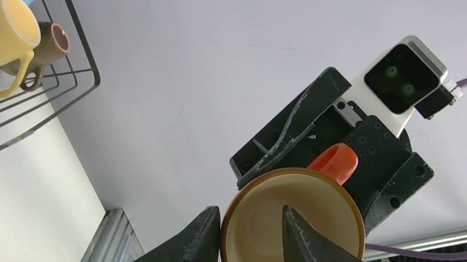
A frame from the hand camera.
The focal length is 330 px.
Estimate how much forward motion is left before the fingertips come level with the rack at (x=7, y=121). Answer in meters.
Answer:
About 0.222 m along the axis.
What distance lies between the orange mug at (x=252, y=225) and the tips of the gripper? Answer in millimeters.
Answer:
About 7 mm straight-line.
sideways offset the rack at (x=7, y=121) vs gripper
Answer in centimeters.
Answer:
From here, 30.3 cm to the left.
